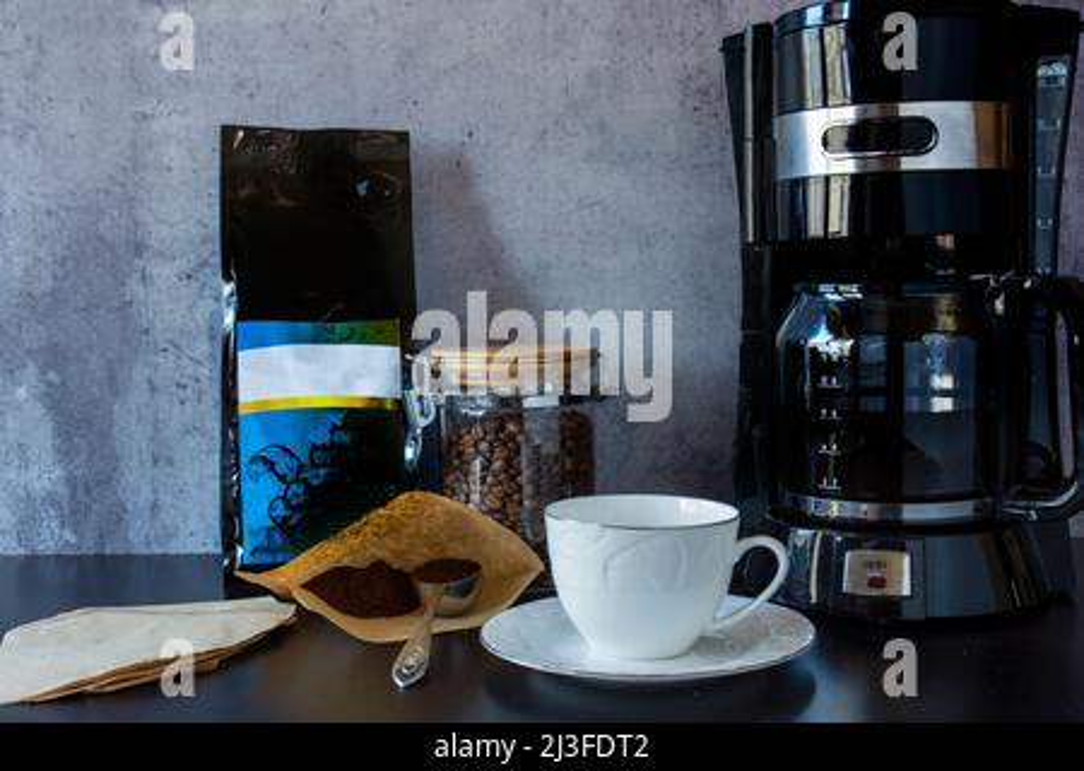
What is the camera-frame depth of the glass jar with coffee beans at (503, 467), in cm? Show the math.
Edge pixels: (409, 357), (544, 557)
Actual span across the view ≈ 18.1 cm
Apparent span = sqrt((544 - 409)^2 + (557 - 357)^2) = 241 px
Focal length ≈ 1260 px
Distance from the camera = focal length * actual span / apparent span = 1260 * 18.1 / 241 = 94.6 cm
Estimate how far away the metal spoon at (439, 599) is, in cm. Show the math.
Edge pixels: (439, 558), (409, 688)
Actual span across the view ≈ 8.8 cm
Apparent span = sqrt((439 - 409)^2 + (688 - 558)^2) = 133 px
Distance from the camera = focal length * actual span / apparent span = 1260 * 8.8 / 133 = 83.4 cm
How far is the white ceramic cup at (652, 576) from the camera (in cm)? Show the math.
Edge pixels: (549, 564), (790, 564)
Actual span across the view ≈ 13.7 cm
Apparent span = 790 - 549 = 241 px
Distance from the camera = focal length * actual span / apparent span = 1260 * 13.7 / 241 = 71.6 cm
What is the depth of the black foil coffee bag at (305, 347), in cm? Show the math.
Edge pixels: (288, 127), (288, 559)
Actual span across the view ≈ 34.5 cm
Apparent span = 559 - 127 = 432 px
Distance from the camera = focal length * actual span / apparent span = 1260 * 34.5 / 432 = 100.6 cm
